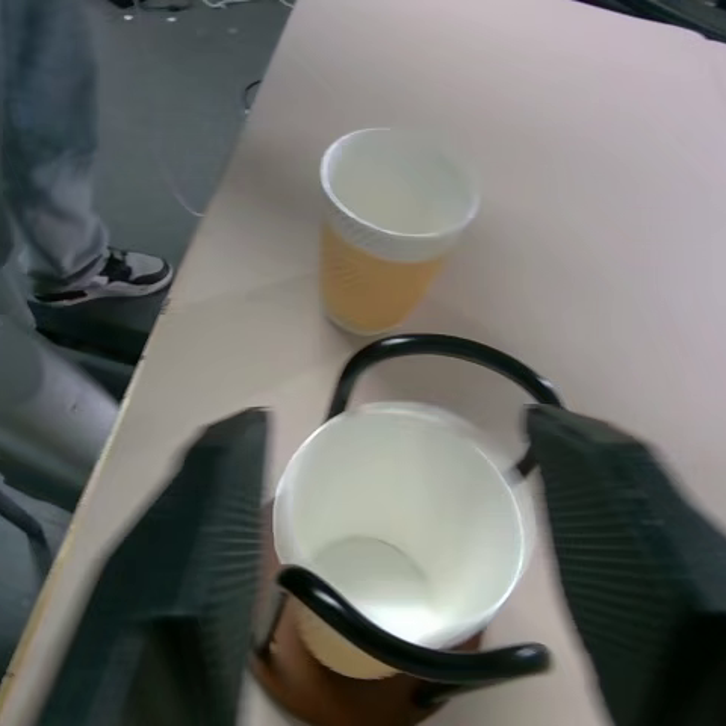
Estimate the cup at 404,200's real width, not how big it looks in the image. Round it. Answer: 6 centimetres.
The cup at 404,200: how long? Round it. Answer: 10 centimetres.
